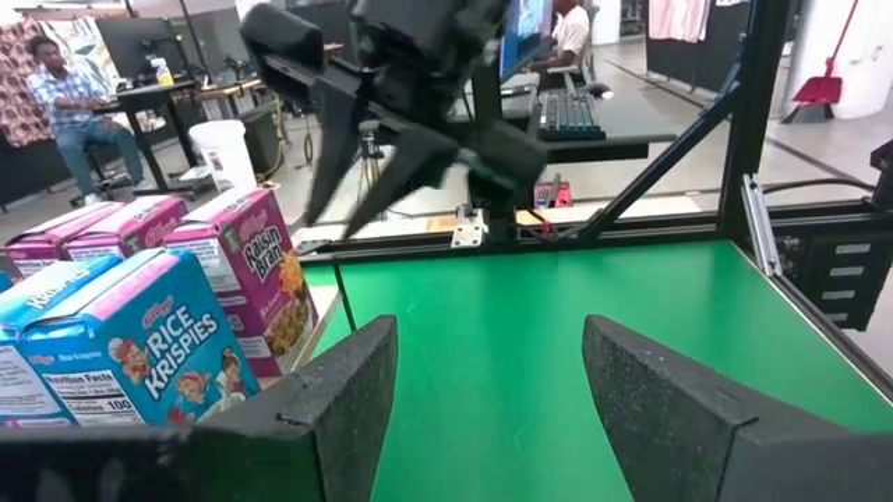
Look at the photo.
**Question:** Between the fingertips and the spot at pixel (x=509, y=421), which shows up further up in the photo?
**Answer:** the fingertips

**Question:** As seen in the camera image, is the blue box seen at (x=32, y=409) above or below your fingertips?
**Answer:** below

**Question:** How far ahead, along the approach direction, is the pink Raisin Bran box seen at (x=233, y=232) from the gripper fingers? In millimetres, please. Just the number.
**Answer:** 175

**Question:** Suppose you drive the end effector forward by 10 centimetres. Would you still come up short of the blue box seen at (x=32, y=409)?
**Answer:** nope

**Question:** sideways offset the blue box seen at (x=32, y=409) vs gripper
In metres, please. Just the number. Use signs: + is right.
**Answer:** -0.208

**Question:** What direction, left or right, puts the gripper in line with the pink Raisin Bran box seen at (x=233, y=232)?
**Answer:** left

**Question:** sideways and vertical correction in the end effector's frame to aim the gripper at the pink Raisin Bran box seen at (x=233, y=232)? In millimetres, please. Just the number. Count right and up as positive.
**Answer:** (-148, -28)

